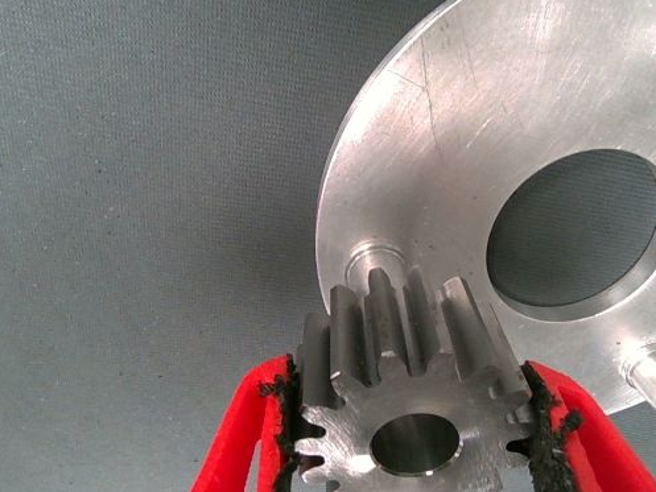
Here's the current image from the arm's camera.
Locate a gear with one point.
(409, 428)
Point (317, 468) closer than 6 inches to the lens?
Yes
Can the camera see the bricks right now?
No
